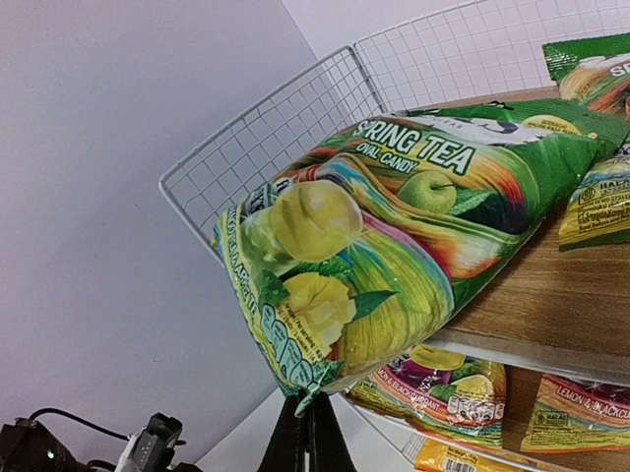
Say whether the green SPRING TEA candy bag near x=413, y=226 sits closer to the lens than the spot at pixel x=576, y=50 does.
yes

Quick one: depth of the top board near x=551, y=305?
7.8 centimeters

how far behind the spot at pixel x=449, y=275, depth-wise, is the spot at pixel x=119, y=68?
31.5 centimeters

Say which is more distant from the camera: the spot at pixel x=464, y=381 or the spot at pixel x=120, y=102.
the spot at pixel x=120, y=102

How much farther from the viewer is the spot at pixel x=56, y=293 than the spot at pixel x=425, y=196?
30.9 centimeters

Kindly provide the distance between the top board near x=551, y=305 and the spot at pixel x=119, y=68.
54.5 centimeters

